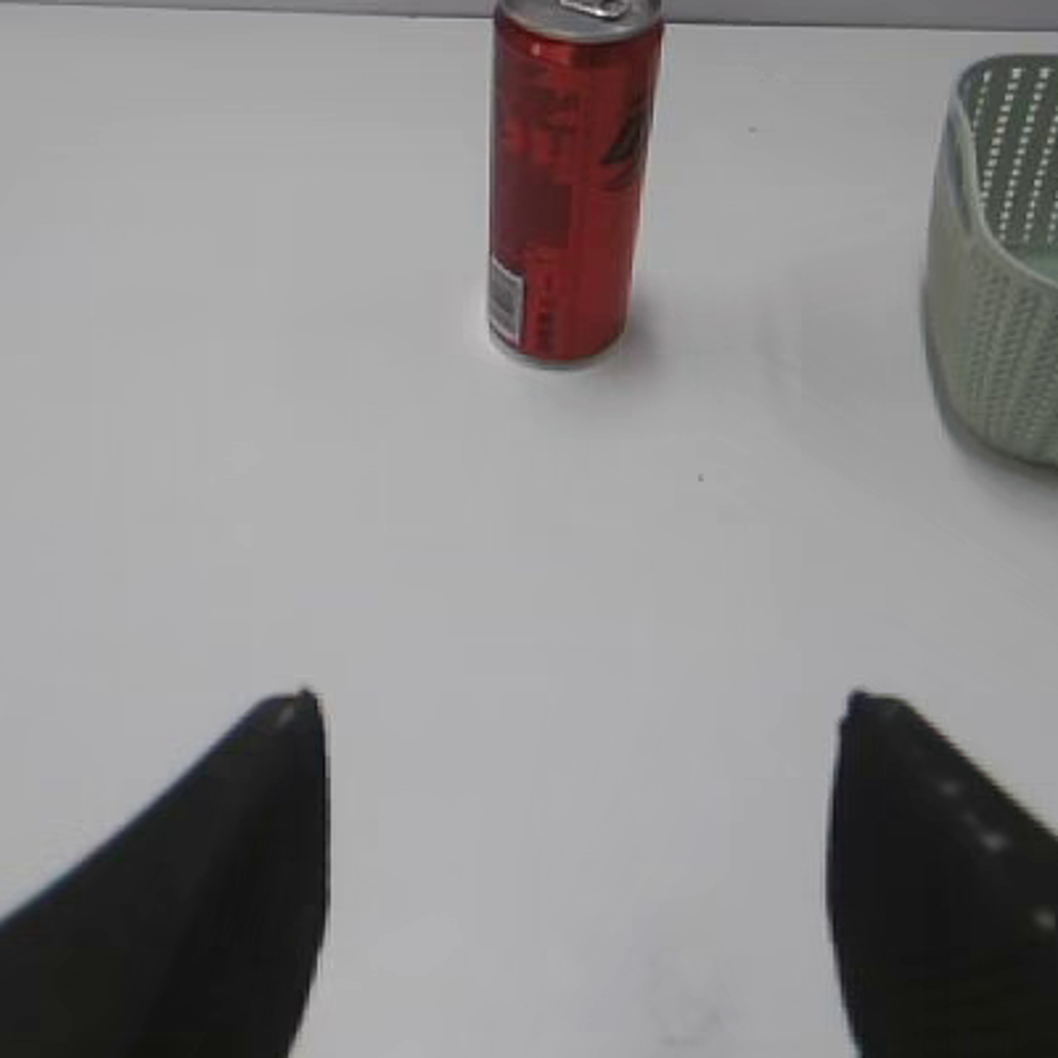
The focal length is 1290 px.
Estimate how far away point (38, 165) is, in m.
0.607
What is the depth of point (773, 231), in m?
0.591
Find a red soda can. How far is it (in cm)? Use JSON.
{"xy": [580, 30], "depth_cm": 41.5}
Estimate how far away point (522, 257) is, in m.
0.484
